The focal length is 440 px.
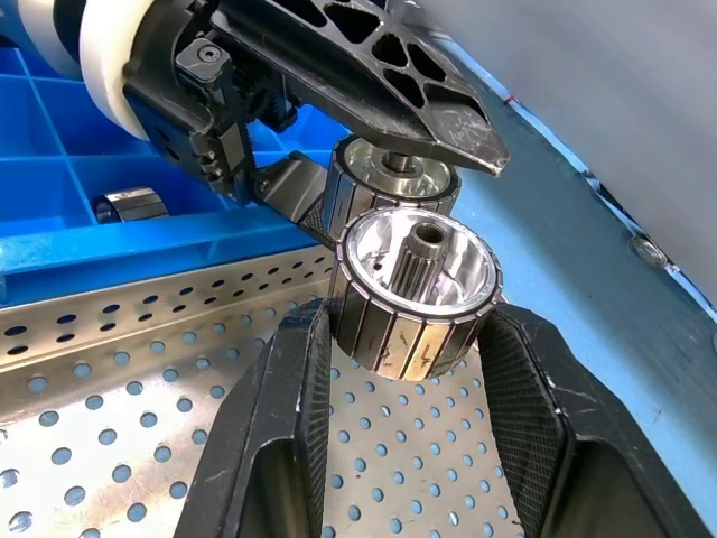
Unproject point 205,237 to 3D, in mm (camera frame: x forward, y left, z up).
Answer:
(171, 57, 13)

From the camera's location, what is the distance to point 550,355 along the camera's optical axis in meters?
0.072

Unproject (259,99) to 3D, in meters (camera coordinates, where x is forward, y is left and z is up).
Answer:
(0.131, 0.028, 0.051)

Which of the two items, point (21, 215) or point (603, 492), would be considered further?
point (21, 215)

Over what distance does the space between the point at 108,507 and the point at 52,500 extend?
1.7cm

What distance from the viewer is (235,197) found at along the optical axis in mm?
151

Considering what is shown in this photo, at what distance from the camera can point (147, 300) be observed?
177 mm

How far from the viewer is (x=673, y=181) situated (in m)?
0.493

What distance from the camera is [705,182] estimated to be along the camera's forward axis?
0.471m

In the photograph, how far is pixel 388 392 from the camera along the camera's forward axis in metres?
0.238

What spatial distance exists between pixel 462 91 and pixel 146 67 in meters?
0.079

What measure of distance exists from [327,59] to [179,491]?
15.9cm

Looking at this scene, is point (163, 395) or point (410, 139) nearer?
point (410, 139)

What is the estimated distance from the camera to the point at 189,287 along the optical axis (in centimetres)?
18.7

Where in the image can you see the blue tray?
(66, 136)

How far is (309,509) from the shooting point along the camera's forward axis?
2.53 inches

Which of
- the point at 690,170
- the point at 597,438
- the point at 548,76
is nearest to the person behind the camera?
the point at 597,438

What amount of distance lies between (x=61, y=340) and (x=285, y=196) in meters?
0.103

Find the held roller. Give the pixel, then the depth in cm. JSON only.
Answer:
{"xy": [417, 295], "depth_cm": 8.8}
